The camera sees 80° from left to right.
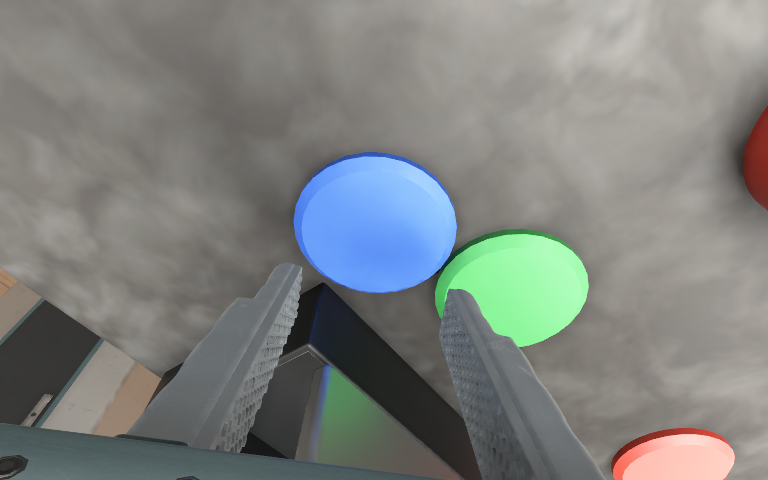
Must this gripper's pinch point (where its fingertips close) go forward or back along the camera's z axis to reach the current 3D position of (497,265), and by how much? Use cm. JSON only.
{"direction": "forward", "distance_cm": 4.0}

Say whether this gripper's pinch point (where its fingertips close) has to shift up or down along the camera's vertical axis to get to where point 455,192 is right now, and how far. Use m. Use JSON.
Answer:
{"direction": "up", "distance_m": 0.052}

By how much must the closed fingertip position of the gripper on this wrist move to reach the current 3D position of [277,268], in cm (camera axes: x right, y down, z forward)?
(-3.9, -1.6, -1.4)

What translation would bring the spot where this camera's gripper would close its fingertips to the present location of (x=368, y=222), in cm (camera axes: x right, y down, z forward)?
(-0.3, -3.7, 2.8)

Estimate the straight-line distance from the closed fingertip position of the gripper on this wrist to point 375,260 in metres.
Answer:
0.04

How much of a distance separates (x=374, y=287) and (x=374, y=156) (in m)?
0.08

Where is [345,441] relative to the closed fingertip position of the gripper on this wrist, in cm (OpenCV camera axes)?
(-1.2, 6.3, 0.2)

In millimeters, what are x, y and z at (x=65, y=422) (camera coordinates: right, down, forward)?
(-366, 209, 529)

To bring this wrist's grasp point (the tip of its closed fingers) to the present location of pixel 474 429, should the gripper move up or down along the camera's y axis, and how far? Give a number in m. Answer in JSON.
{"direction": "down", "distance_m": 0.028}

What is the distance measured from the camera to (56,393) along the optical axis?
0.56 metres

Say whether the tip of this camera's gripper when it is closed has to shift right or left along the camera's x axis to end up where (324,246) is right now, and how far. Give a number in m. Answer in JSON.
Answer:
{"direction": "left", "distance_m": 0.026}

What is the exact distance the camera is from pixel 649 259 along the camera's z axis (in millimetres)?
251

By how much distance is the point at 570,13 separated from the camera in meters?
0.18

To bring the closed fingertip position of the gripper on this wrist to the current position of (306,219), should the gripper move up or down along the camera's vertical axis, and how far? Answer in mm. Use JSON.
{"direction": "up", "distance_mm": 38}

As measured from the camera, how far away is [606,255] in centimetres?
25.1

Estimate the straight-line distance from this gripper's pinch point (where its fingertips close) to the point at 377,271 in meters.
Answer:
0.05

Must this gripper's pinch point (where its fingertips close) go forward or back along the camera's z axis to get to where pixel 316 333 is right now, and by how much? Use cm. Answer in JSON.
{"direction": "forward", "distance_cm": 3.3}

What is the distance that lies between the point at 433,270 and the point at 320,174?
8.0 centimetres

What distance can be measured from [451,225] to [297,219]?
0.08 meters

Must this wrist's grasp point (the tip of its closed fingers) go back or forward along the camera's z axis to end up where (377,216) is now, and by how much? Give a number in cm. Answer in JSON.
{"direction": "forward", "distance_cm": 2.6}
